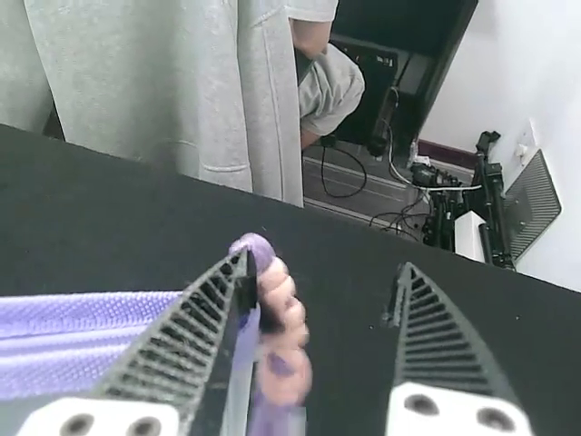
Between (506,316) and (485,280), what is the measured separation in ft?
0.082

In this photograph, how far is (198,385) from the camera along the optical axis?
0.083 meters

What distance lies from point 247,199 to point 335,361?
0.117 meters

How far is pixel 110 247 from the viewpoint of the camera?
0.831 feet

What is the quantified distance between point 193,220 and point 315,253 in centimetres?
8.2

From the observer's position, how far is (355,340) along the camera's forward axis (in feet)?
0.796

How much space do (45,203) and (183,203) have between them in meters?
0.086

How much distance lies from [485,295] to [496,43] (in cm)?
105.5

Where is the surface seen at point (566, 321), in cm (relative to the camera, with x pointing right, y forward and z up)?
(18.1, 26.5, -6.8)

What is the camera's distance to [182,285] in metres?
0.245

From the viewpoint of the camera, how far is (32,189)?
267 mm

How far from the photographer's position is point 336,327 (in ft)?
0.804

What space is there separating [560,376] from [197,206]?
0.248 m

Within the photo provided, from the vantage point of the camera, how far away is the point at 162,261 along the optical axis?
253mm

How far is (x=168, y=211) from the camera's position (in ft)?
0.885

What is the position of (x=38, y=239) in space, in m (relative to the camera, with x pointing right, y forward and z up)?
(-0.150, 0.251, -0.015)

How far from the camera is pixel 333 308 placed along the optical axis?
0.251 meters

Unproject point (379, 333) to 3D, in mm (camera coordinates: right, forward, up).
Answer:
(56, 246, -71)
